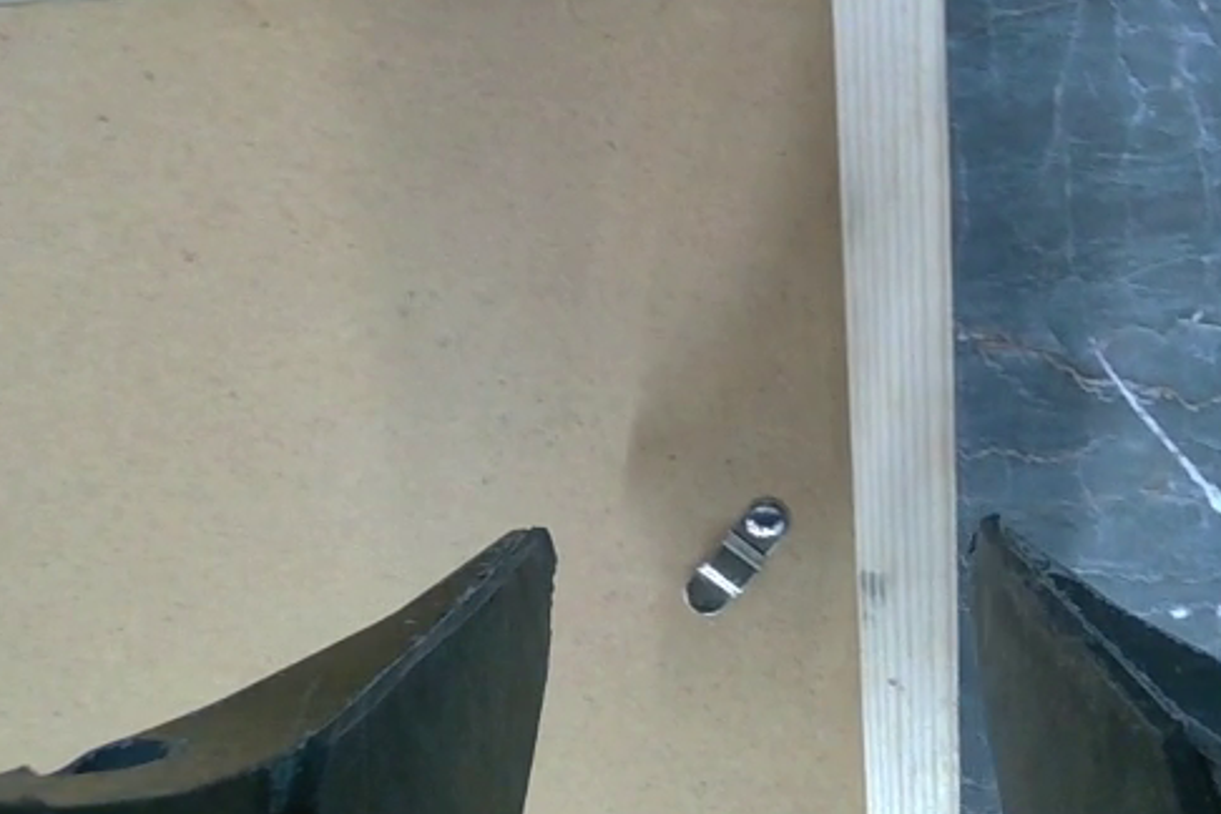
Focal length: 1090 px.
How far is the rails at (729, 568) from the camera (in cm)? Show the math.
Real span ≈ 2.4 cm
Opposite edges: (694, 609), (785, 505)
Span in the image = sqrt((785 - 694)^2 + (609 - 505)^2) = 138 px
Distance = focal length * real span / span in the image = 1090 * 2.4 / 138 = 19.0 cm
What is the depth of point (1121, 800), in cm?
8.5
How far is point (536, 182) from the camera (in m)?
0.16
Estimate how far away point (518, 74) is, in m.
0.16
